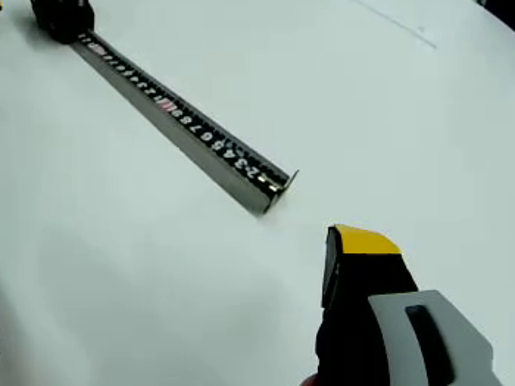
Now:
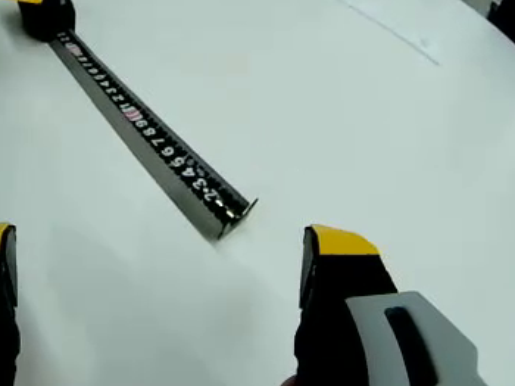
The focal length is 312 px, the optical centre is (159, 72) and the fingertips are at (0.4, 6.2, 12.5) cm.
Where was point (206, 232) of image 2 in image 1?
[251, 207]
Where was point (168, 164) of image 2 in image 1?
[210, 148]
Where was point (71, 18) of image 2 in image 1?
[90, 19]
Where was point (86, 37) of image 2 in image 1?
[106, 37]
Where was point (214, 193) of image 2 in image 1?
[255, 171]
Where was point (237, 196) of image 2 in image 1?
[278, 171]
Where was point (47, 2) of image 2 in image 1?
[67, 3]
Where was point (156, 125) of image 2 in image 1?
[192, 114]
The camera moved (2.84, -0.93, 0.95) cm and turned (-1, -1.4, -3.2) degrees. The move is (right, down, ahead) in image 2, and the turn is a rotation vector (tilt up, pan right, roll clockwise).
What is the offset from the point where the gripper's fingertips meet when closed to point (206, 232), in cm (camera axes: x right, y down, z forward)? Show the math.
Match in image 1: (251, 207)
Lens distortion: too large to triangulate
Depth by eye ≈ 16.0 cm
Right of the camera ≈ 2.7 cm
Down from the camera ≈ 9.1 cm
From the fingertips = (right, down, depth) - fingertips = (2.7, 9.1, 16.0) - (0.4, 6.2, 12.5) = (2.3, 2.9, 3.5) cm
Would the fingertips close on that exact spot? no
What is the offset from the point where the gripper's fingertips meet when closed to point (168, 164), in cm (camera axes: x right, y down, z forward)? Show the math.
Match in image 1: (210, 148)
Lens distortion: small
Without the rotation = (210, 148) rotated by (1, 1.4, 3.2) degrees = (213, 145)
Disparity in x = 213 - 168 = 45 px
Pixels from centre = 213 - 159 = 54 px
Depth = (focal length * move right - pixels from centre * move ahead) / disparity = (312 * 2.84 - 54 * 0.95) / 45 = (886.08 - 51.3) / 45 = 834.78 / 45 = 18.6 cm
Right of the camera = (x - centre x) * depth / focal length = (168 - 159) * 18.6 / 312 = 0.5 cm
Down from the camera = (y - centre y) * depth / focal length = (164 - 72) * 18.6 / 312 = 5.5 cm
From the fingertips = (right, down, depth) - fingertips = (0.5, 5.5, 18.6) - (0.4, 6.2, 12.5) = (0.1, -0.7, 6.1) cm
Would the fingertips close on that exact spot? no
